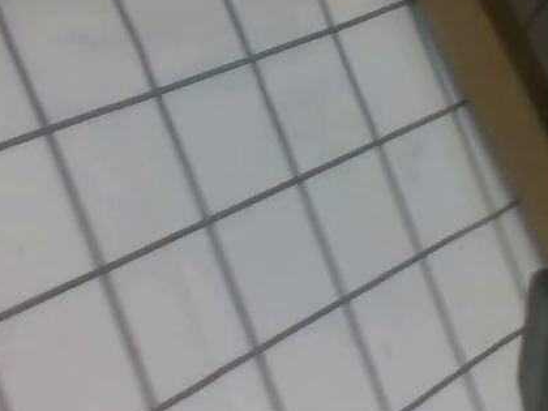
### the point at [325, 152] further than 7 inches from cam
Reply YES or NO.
YES.

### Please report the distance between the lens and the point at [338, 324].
About 298 millimeters from the camera.

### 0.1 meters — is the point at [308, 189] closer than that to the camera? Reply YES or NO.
NO.

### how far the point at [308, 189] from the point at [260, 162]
Looks like 22 millimeters.

